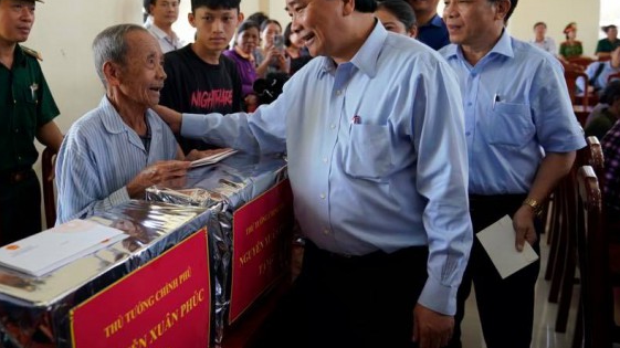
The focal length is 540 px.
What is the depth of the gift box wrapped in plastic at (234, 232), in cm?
103.4
